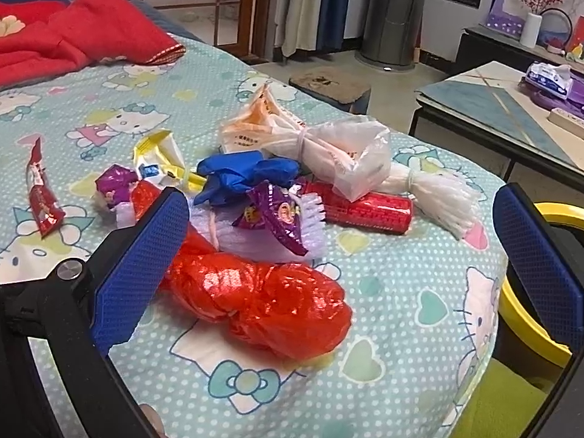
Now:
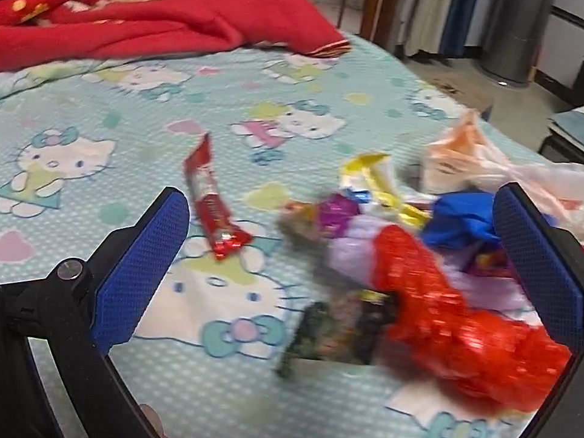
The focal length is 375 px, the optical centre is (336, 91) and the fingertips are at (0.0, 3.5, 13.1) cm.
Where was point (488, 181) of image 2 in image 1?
[282, 146]
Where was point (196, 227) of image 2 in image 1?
[28, 213]
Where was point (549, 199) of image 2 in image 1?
[333, 152]
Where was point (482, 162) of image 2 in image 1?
[274, 130]
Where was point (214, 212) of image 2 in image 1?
[39, 199]
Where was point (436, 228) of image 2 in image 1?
[207, 188]
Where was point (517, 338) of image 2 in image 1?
[262, 278]
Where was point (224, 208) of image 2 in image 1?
[49, 196]
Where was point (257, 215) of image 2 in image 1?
[78, 200]
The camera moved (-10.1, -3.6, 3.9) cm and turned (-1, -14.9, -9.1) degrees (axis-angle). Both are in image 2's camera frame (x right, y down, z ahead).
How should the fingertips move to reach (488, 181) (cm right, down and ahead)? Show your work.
In image 1: (282, 146)
Lens distortion: too large to triangulate
Estimated depth ~ 30.1 cm
Right of the camera ~ 13.3 cm
Down from the camera ~ 7.8 cm
From the fingertips = (right, down, depth) - fingertips = (13.3, 7.8, 30.1) - (0.0, 3.5, 13.1) = (13.3, 4.3, 17.0) cm
Between the fingers? no
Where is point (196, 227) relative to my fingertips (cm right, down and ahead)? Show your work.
In image 1: (28, 213)
Lens distortion: too large to triangulate
Estimated depth ~ 24.0 cm
Right of the camera ~ -9.9 cm
Down from the camera ~ 9.6 cm
From the fingertips = (right, down, depth) - fingertips = (-9.9, 9.6, 24.0) - (0.0, 3.5, 13.1) = (-9.9, 6.1, 10.9) cm
Between the fingers? no
